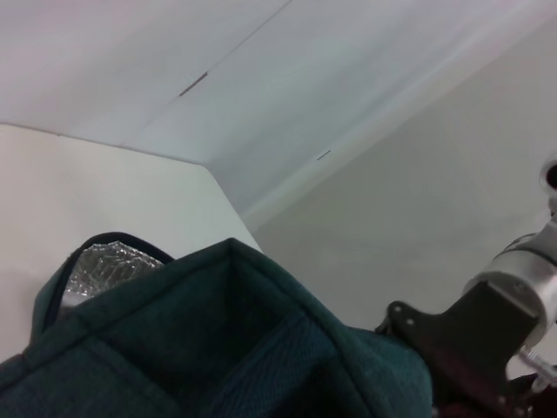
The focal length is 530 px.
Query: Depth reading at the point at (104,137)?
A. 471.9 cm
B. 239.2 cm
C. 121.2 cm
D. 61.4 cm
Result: D
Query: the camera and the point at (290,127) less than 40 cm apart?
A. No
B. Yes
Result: A
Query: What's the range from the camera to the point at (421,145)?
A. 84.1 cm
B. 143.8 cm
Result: B
